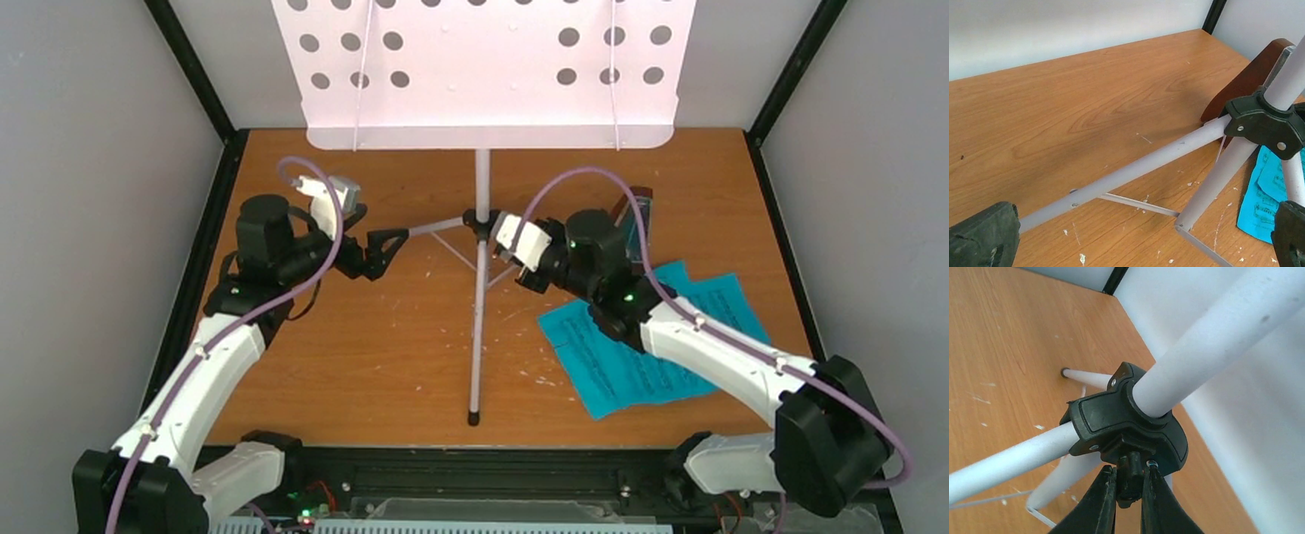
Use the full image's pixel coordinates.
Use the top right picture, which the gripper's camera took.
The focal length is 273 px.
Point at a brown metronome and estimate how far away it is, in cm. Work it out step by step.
Location: (1247, 84)
Edge pixels: (1205, 122), (1289, 41)
Apparent size = sqrt((1289 - 1205)**2 + (122 - 41)**2) = 117 px
True size ~ 20.4 cm
Depth = focal length * true size / apparent size = 273 * 20.4 / 117 = 47.6 cm
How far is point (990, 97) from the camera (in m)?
0.460
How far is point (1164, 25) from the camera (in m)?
0.766
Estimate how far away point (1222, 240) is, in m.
0.372
